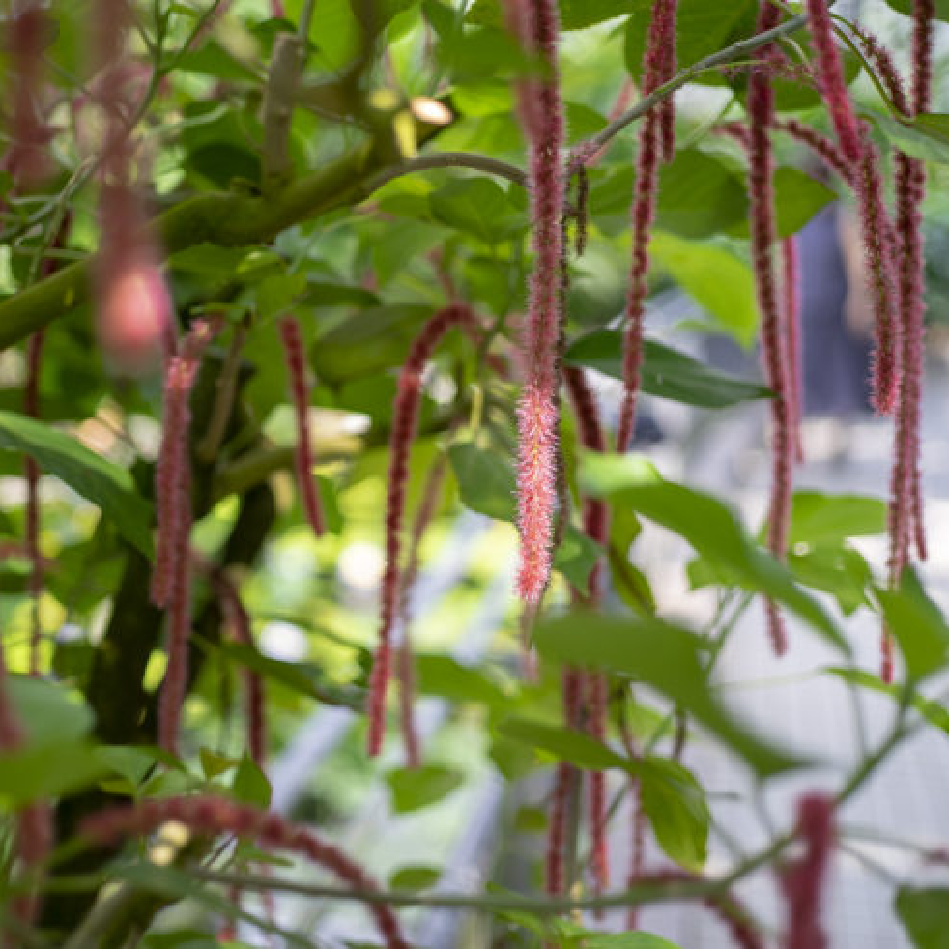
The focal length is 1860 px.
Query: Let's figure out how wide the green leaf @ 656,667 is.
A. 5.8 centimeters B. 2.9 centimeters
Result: A
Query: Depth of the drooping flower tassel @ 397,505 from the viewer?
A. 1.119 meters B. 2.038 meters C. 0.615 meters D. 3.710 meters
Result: A
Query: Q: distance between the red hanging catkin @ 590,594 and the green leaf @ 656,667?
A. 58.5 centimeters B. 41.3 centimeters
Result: B
